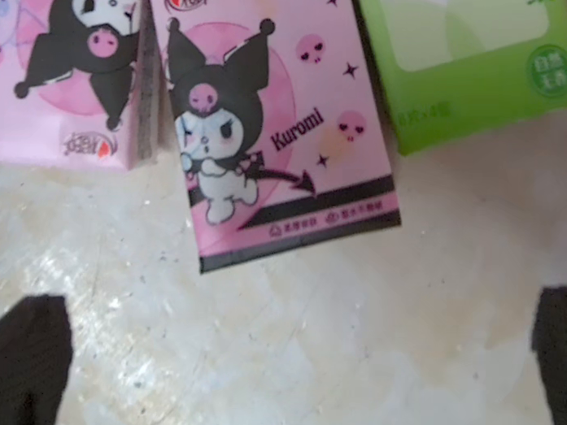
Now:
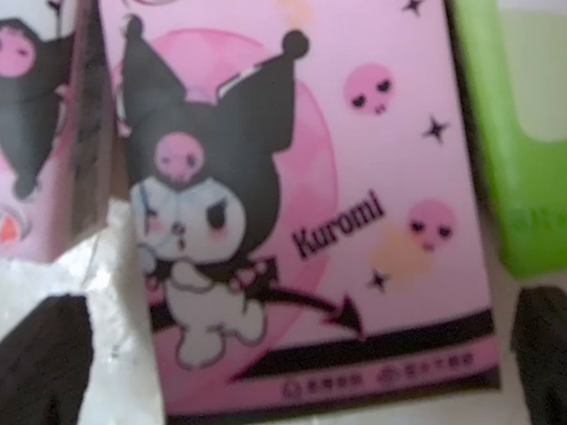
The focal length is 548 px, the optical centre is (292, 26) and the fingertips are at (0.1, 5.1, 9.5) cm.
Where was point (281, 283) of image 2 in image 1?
[265, 166]
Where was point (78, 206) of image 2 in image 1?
[141, 142]
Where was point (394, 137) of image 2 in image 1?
[326, 76]
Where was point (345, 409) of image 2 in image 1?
[307, 243]
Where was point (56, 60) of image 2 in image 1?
[129, 47]
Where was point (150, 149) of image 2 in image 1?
[185, 95]
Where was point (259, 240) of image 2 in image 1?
[252, 142]
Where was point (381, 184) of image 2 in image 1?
[320, 103]
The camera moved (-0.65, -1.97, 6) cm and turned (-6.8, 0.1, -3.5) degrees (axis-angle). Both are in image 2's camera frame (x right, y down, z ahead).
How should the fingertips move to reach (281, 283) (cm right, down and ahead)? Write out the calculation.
Same point in image 1: (265, 166)
Lens distortion: small
With the camera's turn undone = (265, 166) rotated by (6.8, -0.1, 3.5) degrees = (258, 97)
Disparity in y = 97 - 283 = -186 px
Pixels from centre = 97 - 26 = 71 px
Depth = (focal length * move down - pixels from centre * move ahead) / disparity = (548 * (-1.97) - 71 * 6) / (-186) = (-1079.56 - 426) / (-186) = -1505.56 / (-186) = 8.1 cm
Right of the camera ~ -0.2 cm
Down from the camera ~ 3.6 cm
Offset = (right, down, depth) - fingertips = (-0.2, 3.6, 8.1) - (0.1, 5.1, 9.5) = (-0.3, -1.5, -1.4) cm
Between the fingers? no
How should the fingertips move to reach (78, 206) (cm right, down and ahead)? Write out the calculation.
Same point in image 1: (141, 142)
Lens distortion: small
With the camera's turn undone = (141, 142) rotated by (6.8, -0.1, 3.5) degrees = (138, 66)
Disparity in y = 66 - 206 = -140 px
Pixels from centre = 66 - 26 = 40 px
Depth = (focal length * move down - pixels from centre * move ahead) / disparity = (548 * (-1.97) - 40 * 6) / (-140) = (-1079.56 - 240) / (-140) = -1319.56 / (-140) = 9.4 cm
Right of the camera ~ -3.7 cm
Down from the camera ~ 2.9 cm
Offset = (right, down, depth) - fingertips = (-3.7, 2.9, 9.4) - (0.1, 5.1, 9.5) = (-3.8, -2.2, -0.1) cm
Between the fingers? no
